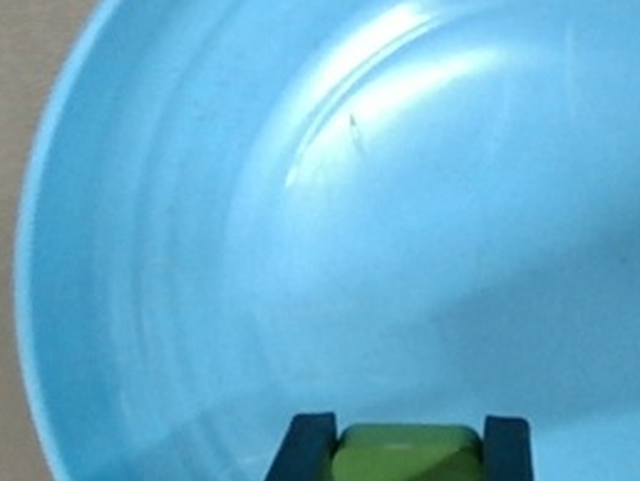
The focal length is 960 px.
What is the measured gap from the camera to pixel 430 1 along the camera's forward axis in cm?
17.3

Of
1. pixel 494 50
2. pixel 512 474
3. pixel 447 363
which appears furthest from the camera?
pixel 447 363

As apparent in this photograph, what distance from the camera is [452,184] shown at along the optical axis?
183 mm

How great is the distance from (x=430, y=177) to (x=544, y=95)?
0.027m

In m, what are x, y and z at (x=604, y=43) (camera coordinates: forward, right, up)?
(0.169, 0.052, 0.036)

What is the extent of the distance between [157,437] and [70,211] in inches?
2.00

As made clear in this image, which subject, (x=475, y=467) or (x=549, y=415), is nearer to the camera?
(x=475, y=467)

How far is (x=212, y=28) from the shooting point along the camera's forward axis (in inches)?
6.96

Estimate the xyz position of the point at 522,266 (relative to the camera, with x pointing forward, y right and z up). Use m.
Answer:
(0.185, 0.039, -0.005)

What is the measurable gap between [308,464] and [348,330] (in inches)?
2.00

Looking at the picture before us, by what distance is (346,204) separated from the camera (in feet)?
0.621

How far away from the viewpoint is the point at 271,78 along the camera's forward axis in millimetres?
183

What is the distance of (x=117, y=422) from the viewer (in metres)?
0.201

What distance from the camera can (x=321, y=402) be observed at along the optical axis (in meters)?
0.204

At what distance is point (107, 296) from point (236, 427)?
3.9 centimetres

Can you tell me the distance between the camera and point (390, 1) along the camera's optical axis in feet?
0.572

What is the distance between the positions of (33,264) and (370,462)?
73 mm

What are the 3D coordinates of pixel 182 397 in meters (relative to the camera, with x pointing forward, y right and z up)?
(0.205, -0.027, -0.031)

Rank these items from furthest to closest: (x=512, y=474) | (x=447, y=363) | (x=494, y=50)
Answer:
(x=447, y=363) > (x=494, y=50) > (x=512, y=474)

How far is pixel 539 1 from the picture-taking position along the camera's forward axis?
0.554 ft

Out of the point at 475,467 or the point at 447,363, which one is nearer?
the point at 475,467

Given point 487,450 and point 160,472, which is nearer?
point 487,450
